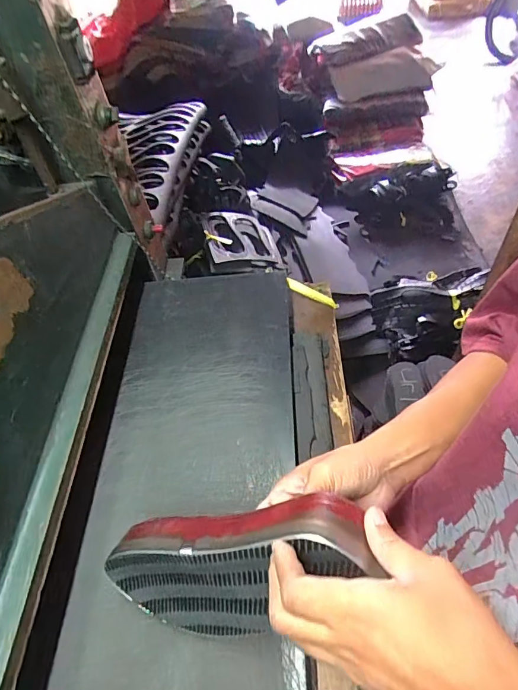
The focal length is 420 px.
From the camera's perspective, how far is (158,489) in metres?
0.549

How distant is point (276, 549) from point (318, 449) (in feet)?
1.063

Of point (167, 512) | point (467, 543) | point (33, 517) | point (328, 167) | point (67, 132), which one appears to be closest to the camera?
point (467, 543)

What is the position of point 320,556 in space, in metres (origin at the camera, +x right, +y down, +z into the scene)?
(0.044, 0.151, 0.301)

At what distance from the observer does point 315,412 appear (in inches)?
25.36

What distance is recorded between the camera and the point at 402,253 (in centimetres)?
208.6

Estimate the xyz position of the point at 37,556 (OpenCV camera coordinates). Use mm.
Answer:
(-222, 212, 428)

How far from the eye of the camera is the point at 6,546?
0.414m

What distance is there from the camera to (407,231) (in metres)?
2.149

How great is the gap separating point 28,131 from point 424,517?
2.154 feet

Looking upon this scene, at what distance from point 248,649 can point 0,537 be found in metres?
0.272

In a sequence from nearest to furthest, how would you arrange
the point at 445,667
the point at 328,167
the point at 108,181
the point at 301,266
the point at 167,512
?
the point at 445,667 < the point at 167,512 < the point at 108,181 < the point at 301,266 < the point at 328,167

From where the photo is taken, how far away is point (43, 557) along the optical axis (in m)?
0.432

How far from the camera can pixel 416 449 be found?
0.380 m

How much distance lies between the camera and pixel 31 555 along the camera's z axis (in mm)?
429

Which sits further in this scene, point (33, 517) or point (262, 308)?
point (262, 308)

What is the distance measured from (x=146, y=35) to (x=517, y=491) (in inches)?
107.47

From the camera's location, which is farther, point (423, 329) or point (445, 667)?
point (423, 329)

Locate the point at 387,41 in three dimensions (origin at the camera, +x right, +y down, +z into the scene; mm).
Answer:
(715, -1694, 2324)

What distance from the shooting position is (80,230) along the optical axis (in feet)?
1.944

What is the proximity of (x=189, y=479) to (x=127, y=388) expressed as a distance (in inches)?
7.21

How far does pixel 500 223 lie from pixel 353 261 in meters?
0.853

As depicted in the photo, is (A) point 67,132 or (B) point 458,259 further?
(B) point 458,259
